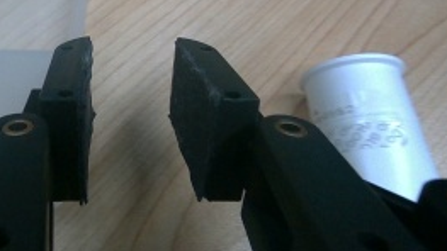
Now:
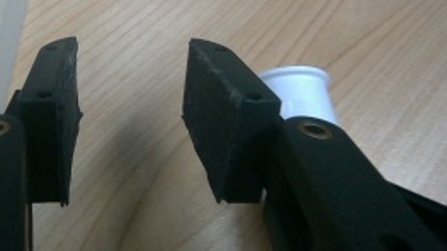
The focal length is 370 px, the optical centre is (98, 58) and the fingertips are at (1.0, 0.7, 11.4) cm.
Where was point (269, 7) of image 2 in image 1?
out of view
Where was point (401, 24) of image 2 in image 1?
out of view
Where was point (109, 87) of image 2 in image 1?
[160, 74]
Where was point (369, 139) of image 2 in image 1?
[446, 134]
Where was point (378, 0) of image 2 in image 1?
out of view
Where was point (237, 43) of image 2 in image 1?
[293, 31]
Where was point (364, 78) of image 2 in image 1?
[438, 69]
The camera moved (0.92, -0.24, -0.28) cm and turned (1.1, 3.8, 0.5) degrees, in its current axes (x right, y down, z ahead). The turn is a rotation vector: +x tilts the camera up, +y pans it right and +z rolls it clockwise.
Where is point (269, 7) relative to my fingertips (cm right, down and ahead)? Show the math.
Same point in image 1: out of view, so can't triangulate
Depth ~ 15.2 cm
Right of the camera = (x - centre x) * depth / focal length = (269 - 98) * 15.2 / 370 = 7.0 cm
Down from the camera = (y - centre y) * depth / focal length = (7 - 58) * 15.2 / 370 = -2.1 cm
From the fingertips = (right, down, depth) - fingertips = (7.0, -2.1, 15.2) - (1.0, 0.7, 11.4) = (6.0, -2.8, 3.8) cm
Would the fingertips close on that exact spot? no
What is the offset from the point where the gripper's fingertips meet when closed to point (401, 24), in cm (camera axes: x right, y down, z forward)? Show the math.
Same point in image 1: out of view, so can't triangulate
Depth ~ 14.4 cm
Right of the camera = (x - centre x) * depth / focal length = (401 - 98) * 14.4 / 370 = 11.8 cm
Down from the camera = (y - centre y) * depth / focal length = (24 - 58) * 14.4 / 370 = -1.3 cm
From the fingertips = (right, down, depth) - fingertips = (11.8, -1.3, 14.4) - (1.0, 0.7, 11.4) = (10.8, -2.0, 3.0) cm
Would the fingertips close on that exact spot? no
